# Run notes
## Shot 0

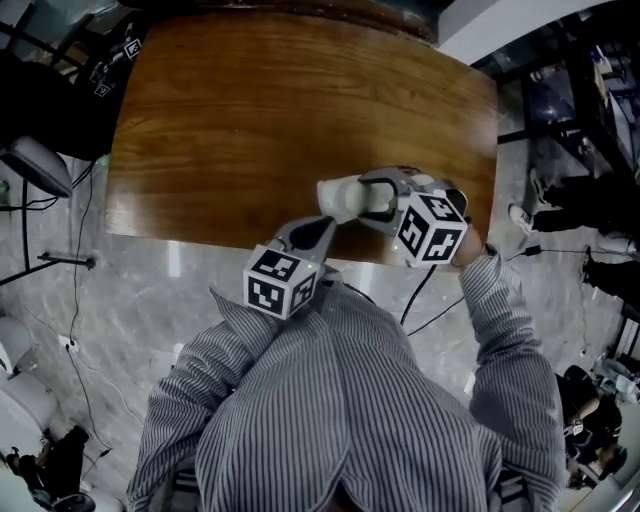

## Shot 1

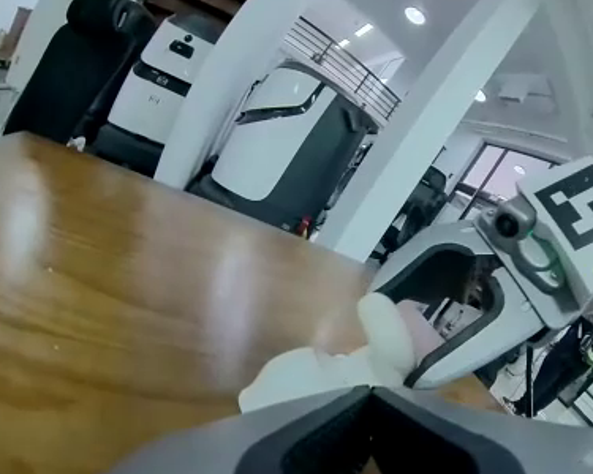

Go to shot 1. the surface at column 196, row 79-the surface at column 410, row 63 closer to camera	the surface at column 196, row 79
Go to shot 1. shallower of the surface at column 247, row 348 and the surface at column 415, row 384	the surface at column 415, row 384
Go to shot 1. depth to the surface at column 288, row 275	16.3 inches
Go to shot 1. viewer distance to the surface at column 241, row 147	53.1 inches
